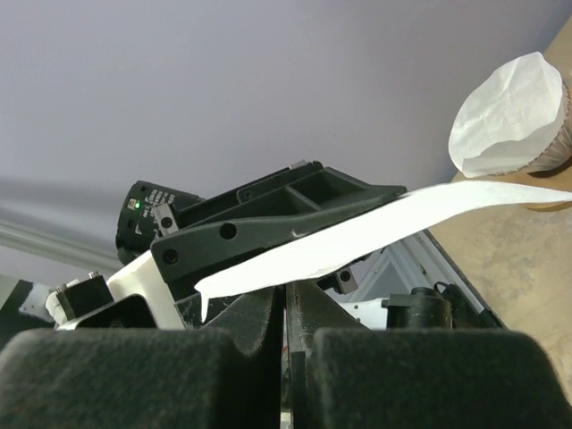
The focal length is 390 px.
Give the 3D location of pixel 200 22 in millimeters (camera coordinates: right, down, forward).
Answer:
(-119, -267, 542)

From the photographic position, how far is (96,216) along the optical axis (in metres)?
0.680

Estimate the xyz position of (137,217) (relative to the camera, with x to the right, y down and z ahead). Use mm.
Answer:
(-102, 2, 267)

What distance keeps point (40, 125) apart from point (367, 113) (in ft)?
1.673

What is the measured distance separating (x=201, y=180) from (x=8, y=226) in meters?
0.333

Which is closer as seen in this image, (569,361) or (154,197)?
(154,197)

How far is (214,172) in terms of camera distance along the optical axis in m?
0.661

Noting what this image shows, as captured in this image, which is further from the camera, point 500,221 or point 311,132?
point 311,132

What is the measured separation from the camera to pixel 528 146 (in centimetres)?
30.7

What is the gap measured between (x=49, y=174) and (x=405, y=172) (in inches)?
23.83

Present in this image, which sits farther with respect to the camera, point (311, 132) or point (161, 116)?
point (311, 132)

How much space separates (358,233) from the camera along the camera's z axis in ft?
0.426

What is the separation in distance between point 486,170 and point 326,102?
0.334 m

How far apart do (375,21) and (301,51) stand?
0.116 m

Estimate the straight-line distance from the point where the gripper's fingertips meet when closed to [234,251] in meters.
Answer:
0.038

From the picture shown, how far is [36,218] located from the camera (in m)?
0.672

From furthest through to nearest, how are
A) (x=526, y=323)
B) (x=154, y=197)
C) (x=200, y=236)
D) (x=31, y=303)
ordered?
(x=31, y=303) > (x=526, y=323) > (x=154, y=197) > (x=200, y=236)

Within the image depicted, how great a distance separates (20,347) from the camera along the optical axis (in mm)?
34

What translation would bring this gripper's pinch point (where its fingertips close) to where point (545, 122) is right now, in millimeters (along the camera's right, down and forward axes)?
(200, -88, 145)

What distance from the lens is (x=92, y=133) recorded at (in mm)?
604

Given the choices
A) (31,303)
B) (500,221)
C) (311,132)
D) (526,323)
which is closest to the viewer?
(526,323)

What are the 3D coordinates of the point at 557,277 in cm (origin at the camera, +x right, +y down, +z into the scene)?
(32.3, 7.5, 45.4)

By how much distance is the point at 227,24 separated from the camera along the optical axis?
0.548 metres

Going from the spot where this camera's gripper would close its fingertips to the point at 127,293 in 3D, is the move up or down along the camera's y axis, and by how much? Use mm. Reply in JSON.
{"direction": "down", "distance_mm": 25}

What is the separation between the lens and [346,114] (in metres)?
0.635

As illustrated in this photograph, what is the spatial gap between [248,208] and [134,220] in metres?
0.108

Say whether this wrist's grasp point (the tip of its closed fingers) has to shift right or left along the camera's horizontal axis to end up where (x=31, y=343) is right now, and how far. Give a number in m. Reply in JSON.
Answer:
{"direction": "left", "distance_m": 0.022}
